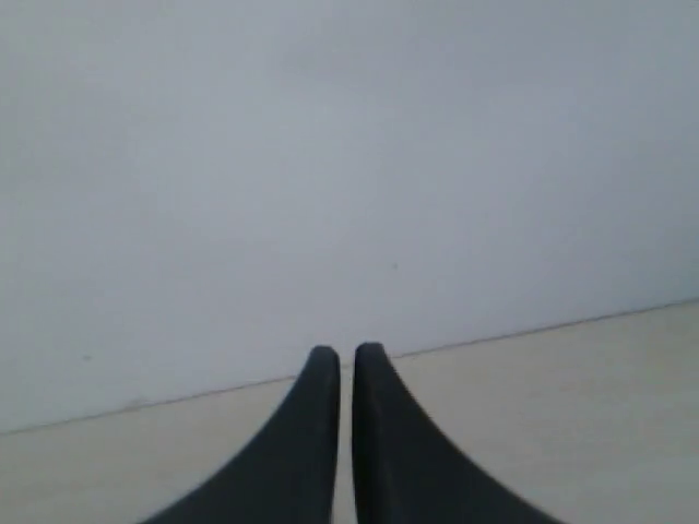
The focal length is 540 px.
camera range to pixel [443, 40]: 26.8 cm
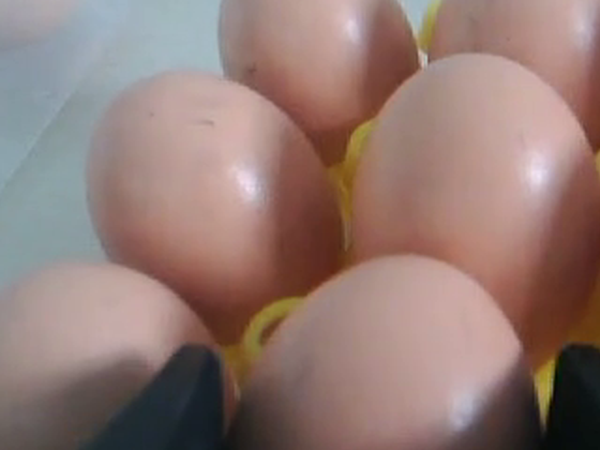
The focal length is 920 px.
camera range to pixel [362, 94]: 19.1 cm
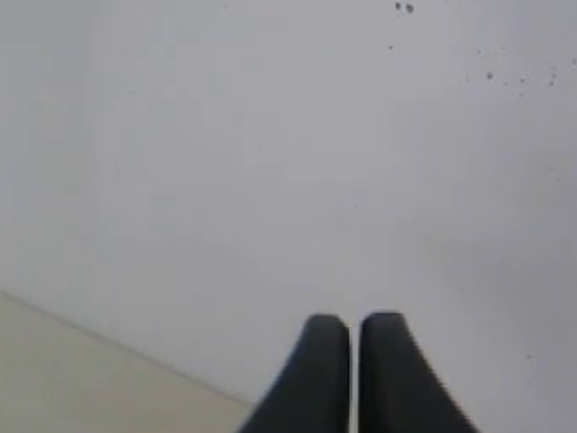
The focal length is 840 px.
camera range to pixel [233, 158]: 65.2 cm
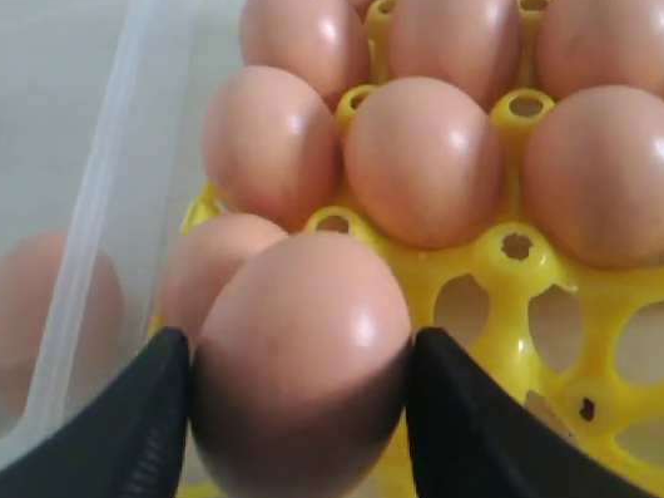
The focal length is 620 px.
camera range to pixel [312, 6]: 19.8 cm
